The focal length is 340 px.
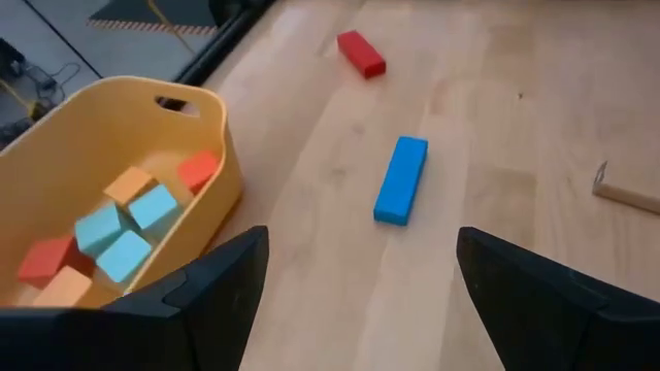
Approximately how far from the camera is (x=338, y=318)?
0.693 feet

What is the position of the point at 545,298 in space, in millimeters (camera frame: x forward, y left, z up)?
(69, -45, -23)

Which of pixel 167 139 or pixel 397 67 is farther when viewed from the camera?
pixel 397 67

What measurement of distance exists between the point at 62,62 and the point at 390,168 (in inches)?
120.16

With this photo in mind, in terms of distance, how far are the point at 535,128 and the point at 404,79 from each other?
0.131m

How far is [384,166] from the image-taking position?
27.9cm

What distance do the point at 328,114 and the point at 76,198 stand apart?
227mm

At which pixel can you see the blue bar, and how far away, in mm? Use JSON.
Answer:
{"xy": [400, 179], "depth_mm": 251}

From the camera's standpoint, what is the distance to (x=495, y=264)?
8.6cm

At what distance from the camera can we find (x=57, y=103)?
207.9cm

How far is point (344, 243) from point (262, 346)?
0.086m

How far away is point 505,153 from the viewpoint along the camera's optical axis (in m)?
0.271

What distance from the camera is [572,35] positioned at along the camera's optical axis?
1.146ft

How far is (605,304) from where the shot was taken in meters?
0.060

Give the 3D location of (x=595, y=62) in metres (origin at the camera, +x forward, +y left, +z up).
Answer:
(0.320, -0.254, 0.123)

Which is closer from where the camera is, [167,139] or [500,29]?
[167,139]

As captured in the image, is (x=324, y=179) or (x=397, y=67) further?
(x=397, y=67)

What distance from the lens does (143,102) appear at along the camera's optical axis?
0.275 metres
